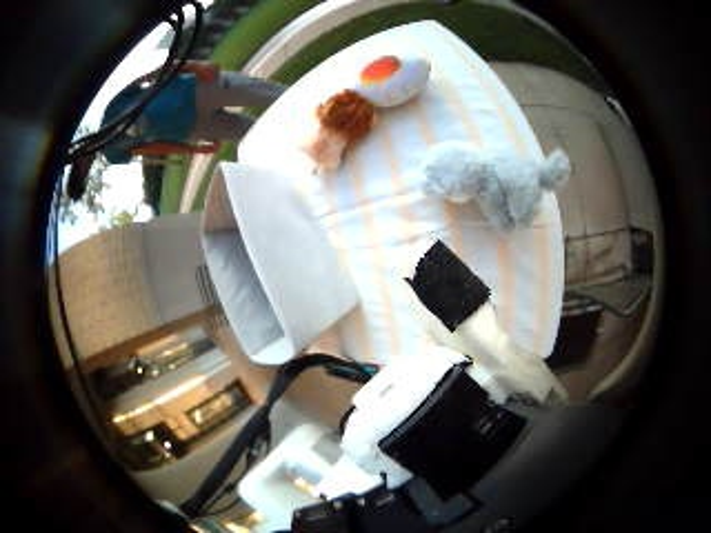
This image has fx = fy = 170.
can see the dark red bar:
false
can see the striped cloth:
true
the spot at pixel <247, 207> distance from viewpoint:
212 millimeters
extra depth of the spot at pixel <498, 254> over the grey plush at <496, 185>:
58 millimeters
